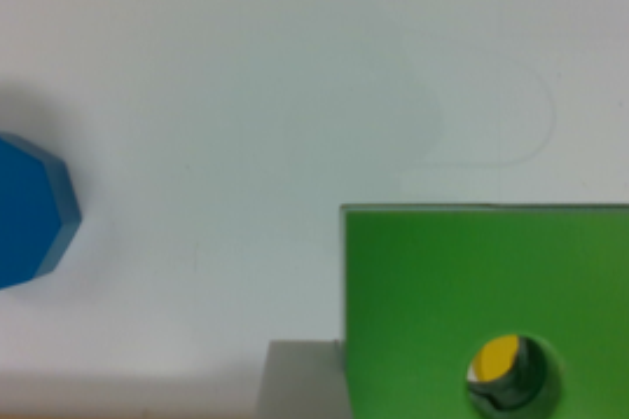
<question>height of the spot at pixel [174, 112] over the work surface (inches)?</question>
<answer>roughly 0.0 inches</answer>
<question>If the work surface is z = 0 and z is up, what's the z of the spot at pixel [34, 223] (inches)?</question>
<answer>roughly 1.0 inches</answer>
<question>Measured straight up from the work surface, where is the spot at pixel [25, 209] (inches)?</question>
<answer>roughly 1.0 inches</answer>
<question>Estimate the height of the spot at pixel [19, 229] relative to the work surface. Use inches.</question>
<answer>roughly 1.0 inches</answer>
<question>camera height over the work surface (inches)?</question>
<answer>roughly 13.7 inches</answer>
